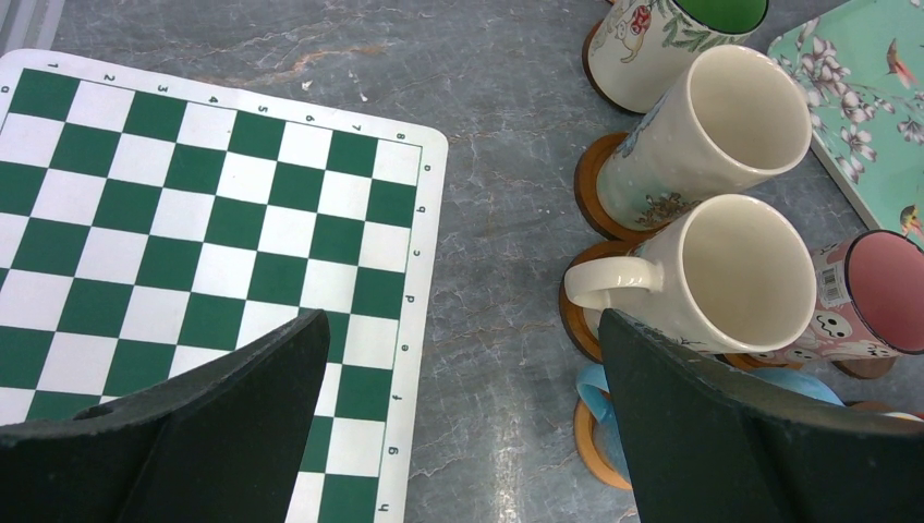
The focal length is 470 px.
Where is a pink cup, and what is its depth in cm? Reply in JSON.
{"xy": [864, 326], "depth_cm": 29.9}
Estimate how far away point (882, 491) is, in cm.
5.2
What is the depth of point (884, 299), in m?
0.324
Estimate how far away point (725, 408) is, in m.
0.077
